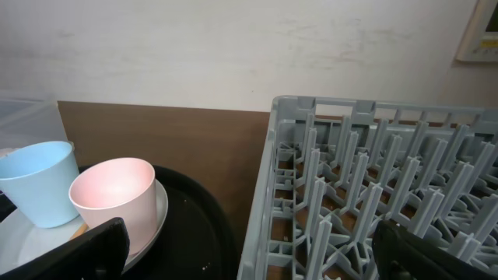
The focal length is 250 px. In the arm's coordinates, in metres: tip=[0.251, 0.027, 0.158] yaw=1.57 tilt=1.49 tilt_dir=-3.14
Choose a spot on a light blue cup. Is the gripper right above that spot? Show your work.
Light blue cup: at (33, 174)
Going straight down, the gripper lands: below the image
Offset right in the image ≈ -0.214 m
Offset up in the image ≈ 0.133 m
Image right, in the arm's axes = (cos(yaw), sin(yaw)) = (cos(1.57), sin(1.57)) = (0.001, 1.000)
Image up, in the arm's axes = (-sin(yaw), cos(yaw)) = (-1.000, 0.001)
Move = offset right × image right + offset up × image up = -0.214 × (0.001, 1.000) + 0.133 × (-1.000, 0.001) = (-0.133, -0.214) m
Goal = tip + move = (0.251, 0.027) + (-0.133, -0.214) = (0.118, -0.187) m
Distance to move = √((-0.133)² + (-0.214)²) = 0.252 m
Lined up (within 0.02 m)? 0.252 ≥ 0.02, so no
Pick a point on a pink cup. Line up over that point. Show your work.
Pink cup: at (113, 189)
Going straight down, the gripper lands: below the image
Offset right in the image ≈ -0.148 m
Offset up in the image ≈ 0.147 m
Image right, in the arm's axes = (cos(yaw), sin(yaw)) = (cos(1.57), sin(1.57)) = (0.001, 1.000)
Image up, in the arm's axes = (-sin(yaw), cos(yaw)) = (-1.000, 0.001)
Move = offset right × image right + offset up × image up = -0.148 × (0.001, 1.000) + 0.147 × (-1.000, 0.001) = (-0.147, -0.148) m
Goal = tip + move = (0.251, 0.027) + (-0.147, -0.148) = (0.104, -0.121) m
Distance to move = √((-0.147)² + (-0.148)²) = 0.209 m
Lined up already (within 0.02 m)? 0.209 ≥ 0.02, so no
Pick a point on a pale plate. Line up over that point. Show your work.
Pale plate: at (28, 240)
Going straight down, the gripper lands: below the image
Offset right in the image ≈ -0.251 m
Offset up in the image ≈ 0.126 m
Image right, in the arm's axes = (cos(yaw), sin(yaw)) = (cos(1.57), sin(1.57)) = (0.001, 1.000)
Image up, in the arm's axes = (-sin(yaw), cos(yaw)) = (-1.000, 0.001)
Move = offset right × image right + offset up × image up = -0.251 × (0.001, 1.000) + 0.126 × (-1.000, 0.001) = (-0.126, -0.251) m
Goal = tip + move = (0.251, 0.027) + (-0.126, -0.251) = (0.125, -0.224) m
Distance to move = √((-0.126)² + (-0.251)²) = 0.281 m
Lined up already (within 0.02 m)? 0.281 ≥ 0.02, so no
